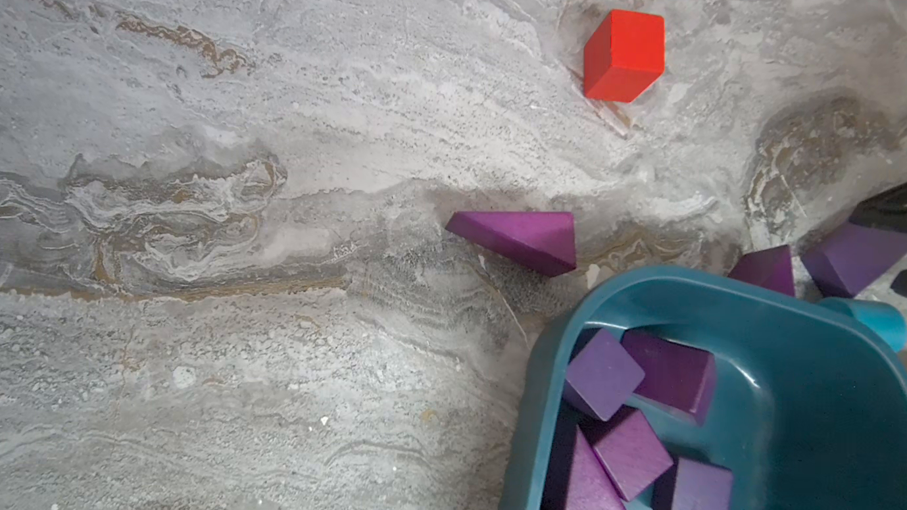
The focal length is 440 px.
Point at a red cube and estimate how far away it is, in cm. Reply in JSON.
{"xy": [627, 42], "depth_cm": 22.2}
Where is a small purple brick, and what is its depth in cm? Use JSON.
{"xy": [850, 258], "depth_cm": 24.2}
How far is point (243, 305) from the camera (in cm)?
21.7
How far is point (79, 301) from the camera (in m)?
0.21
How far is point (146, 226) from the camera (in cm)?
21.6
